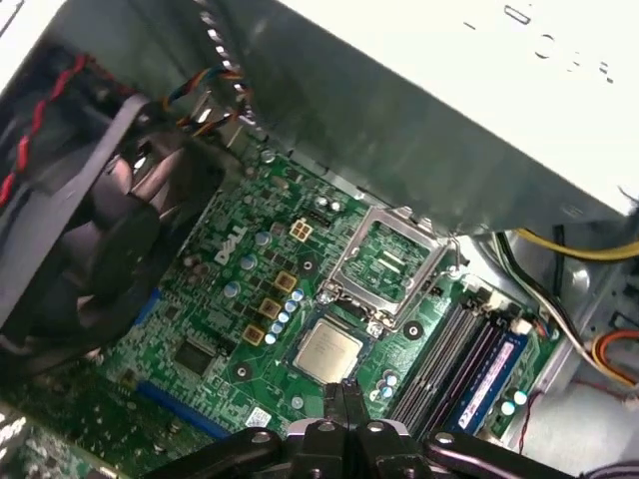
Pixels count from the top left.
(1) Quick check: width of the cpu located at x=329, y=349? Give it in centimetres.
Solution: Probably around 3.4 centimetres.
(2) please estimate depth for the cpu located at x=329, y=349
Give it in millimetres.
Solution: The cpu located at x=329, y=349 sits about 232 millimetres away.
